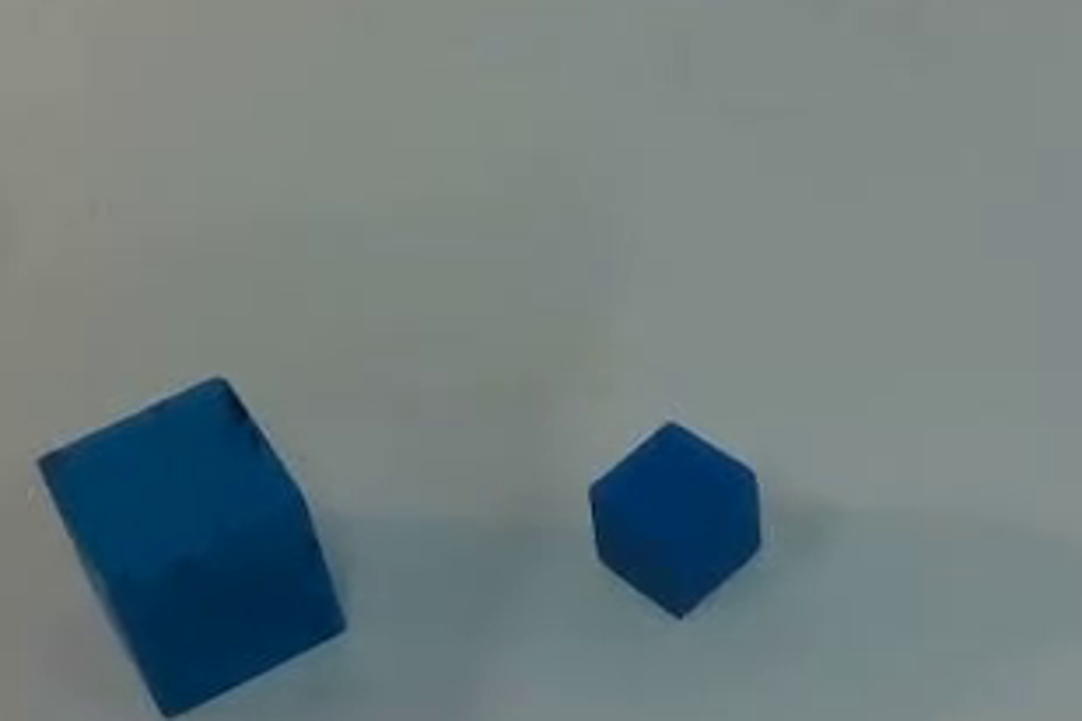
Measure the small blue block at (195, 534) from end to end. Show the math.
Physical size ≈ 6.7 cm
Endpoints: (134, 413), (263, 670)
Apparent size = √((263 - 134)² + (670 - 413)²) = 288 px
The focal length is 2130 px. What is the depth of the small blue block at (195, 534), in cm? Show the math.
Distance = focal length · physical size / apparent size = 2130 · 6.7 / 288 = 49.6 cm
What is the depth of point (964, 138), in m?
0.61
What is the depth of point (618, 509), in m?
0.50
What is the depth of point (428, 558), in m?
0.53
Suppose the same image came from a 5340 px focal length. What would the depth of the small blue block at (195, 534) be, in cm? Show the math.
Distance = focal length · physical size / apparent size = 5340 · 6.7 / 288 = 124.2 cm
